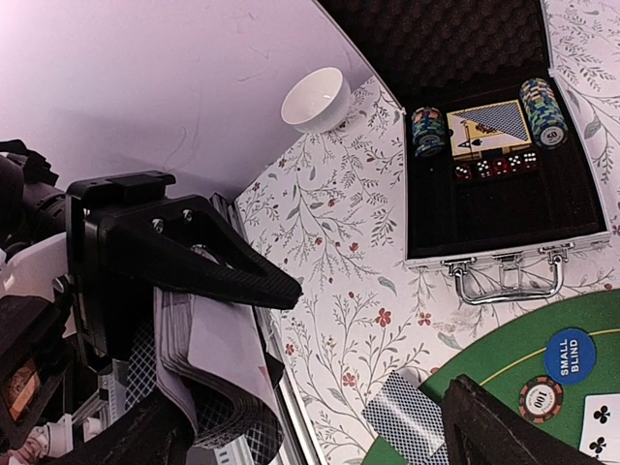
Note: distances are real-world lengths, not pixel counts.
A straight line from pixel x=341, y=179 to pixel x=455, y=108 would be 18.5 cm long.
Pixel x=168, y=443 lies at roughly 7.8 cm from the camera.
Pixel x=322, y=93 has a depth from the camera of 50.9 cm.
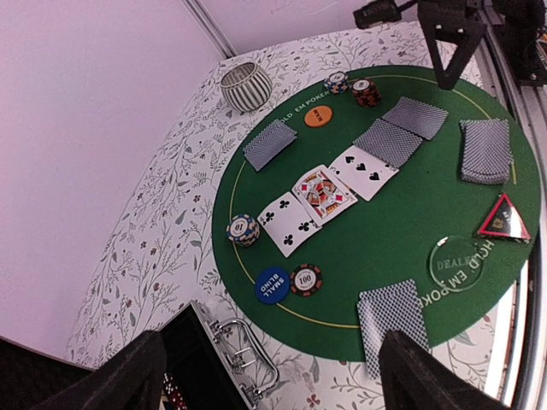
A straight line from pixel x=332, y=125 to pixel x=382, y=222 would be 19.5 cm long.
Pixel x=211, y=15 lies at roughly 74.6 cm from the camera.
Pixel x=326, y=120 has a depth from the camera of 45.8 cm.
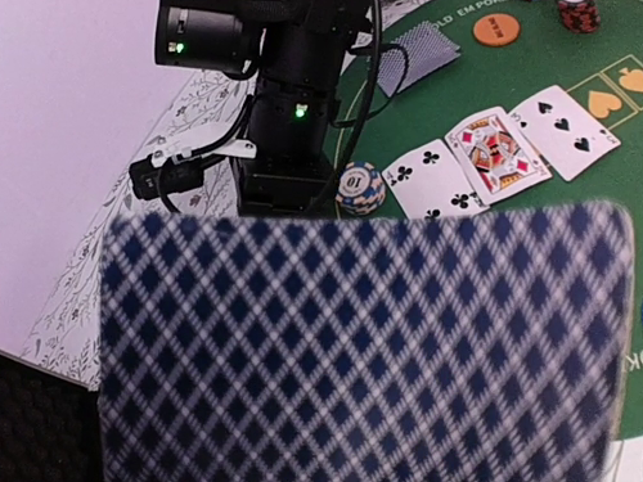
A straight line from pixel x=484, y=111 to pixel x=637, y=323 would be 21.5 cm long.
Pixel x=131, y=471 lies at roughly 4.8 cm from the camera.
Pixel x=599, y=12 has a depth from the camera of 34.5 cm.
